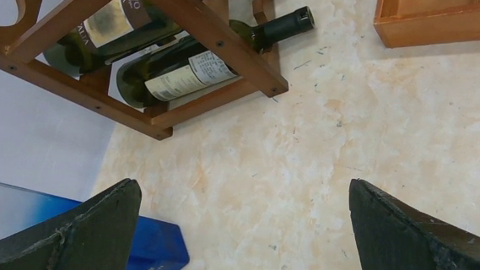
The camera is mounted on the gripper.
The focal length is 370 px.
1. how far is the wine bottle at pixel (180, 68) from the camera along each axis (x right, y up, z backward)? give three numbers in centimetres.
(-8.3, 9.9, -48.8)
